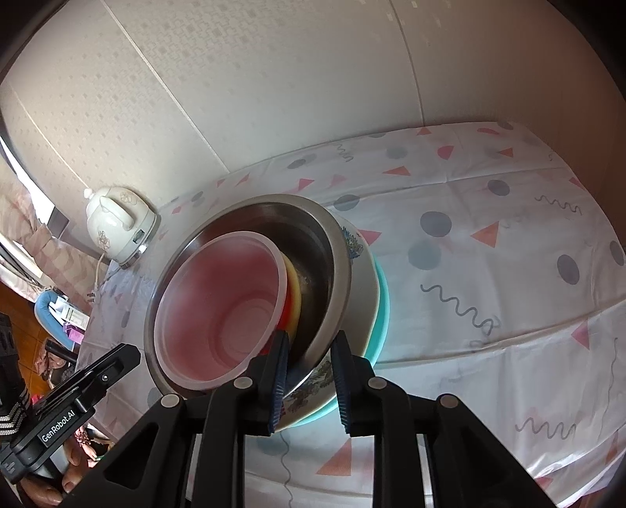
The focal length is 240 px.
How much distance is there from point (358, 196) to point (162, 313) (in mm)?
231

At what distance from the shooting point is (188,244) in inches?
7.96

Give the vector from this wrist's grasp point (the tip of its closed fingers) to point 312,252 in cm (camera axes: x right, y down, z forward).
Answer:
(0.1, -5.1, 3.7)

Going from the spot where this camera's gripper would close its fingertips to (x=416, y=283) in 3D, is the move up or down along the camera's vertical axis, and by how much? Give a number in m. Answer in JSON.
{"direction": "up", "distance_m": 0.028}

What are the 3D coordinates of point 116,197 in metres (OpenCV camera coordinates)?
(-0.397, -0.157, 0.363)

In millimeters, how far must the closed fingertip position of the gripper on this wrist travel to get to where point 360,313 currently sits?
34

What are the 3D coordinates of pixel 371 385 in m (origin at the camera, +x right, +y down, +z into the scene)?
(0.021, 0.039, 0.074)

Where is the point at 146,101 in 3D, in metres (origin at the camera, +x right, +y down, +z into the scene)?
(-0.303, -0.322, 0.284)

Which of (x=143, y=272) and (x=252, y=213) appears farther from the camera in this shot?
(x=143, y=272)

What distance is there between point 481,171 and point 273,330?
0.927 ft

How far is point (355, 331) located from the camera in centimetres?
13.5

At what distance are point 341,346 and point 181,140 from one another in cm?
47.9

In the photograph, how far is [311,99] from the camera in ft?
1.06

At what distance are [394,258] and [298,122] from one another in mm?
309

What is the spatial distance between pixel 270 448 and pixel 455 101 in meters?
0.55

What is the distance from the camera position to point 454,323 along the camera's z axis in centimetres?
15.4

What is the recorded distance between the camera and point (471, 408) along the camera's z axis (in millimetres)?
117

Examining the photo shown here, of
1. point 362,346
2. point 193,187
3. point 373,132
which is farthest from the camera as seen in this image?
point 193,187

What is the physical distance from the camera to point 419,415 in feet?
0.21

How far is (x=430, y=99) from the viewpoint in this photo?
0.966 feet

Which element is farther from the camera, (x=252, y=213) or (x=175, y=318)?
(x=252, y=213)

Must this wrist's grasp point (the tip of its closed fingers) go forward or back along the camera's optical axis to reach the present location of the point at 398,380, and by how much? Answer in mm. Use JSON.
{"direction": "forward", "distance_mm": 21}

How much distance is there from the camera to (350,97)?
31.6 centimetres

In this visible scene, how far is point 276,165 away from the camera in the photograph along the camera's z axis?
378 millimetres

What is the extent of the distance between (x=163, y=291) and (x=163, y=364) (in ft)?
0.25

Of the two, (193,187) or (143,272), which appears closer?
(143,272)

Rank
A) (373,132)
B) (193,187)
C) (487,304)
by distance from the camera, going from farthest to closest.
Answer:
(193,187), (373,132), (487,304)
